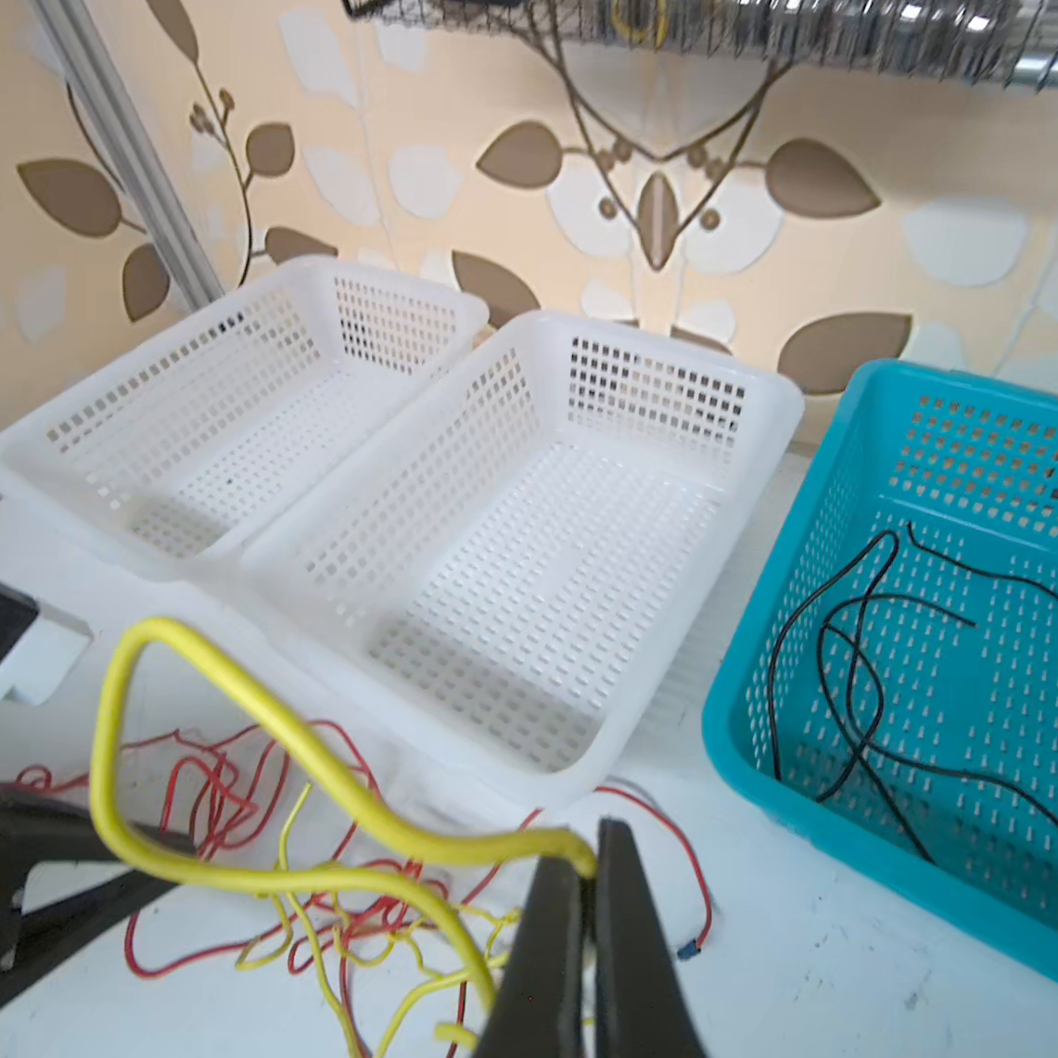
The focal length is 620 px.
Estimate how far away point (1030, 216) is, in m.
0.42
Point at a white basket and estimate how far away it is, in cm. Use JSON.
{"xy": [177, 449], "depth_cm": 58.7}
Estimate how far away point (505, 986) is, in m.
0.07
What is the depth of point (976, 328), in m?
0.48
